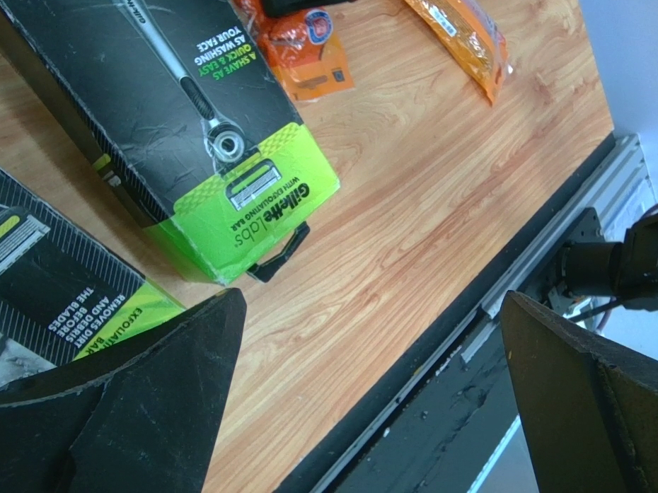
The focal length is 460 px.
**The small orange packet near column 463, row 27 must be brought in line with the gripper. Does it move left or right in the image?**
left

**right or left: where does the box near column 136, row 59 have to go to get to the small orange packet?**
right

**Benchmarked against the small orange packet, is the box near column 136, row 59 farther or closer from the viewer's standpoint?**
closer

